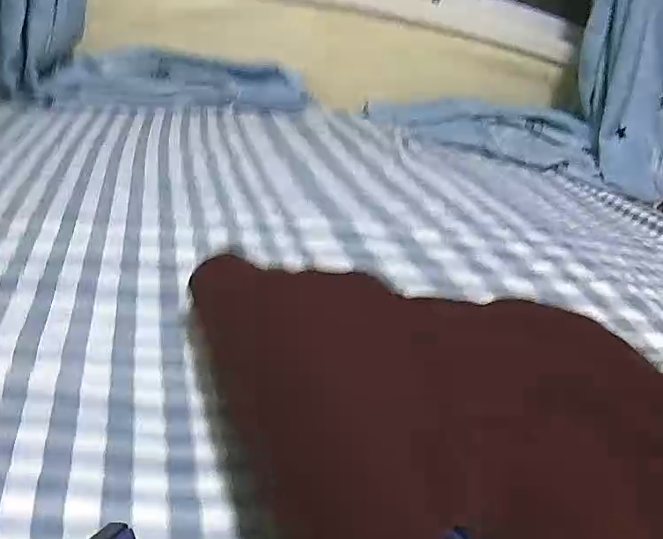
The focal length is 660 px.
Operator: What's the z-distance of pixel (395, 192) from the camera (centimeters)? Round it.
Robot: Approx. 85 cm
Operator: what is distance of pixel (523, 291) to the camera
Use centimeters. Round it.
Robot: Approx. 60 cm
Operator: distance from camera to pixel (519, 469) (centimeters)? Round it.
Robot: Approx. 29 cm
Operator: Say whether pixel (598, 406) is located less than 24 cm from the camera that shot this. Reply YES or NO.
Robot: NO
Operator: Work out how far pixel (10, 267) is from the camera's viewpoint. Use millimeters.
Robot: Approx. 457 mm
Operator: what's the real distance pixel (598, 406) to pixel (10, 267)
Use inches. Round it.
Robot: Approx. 17 in
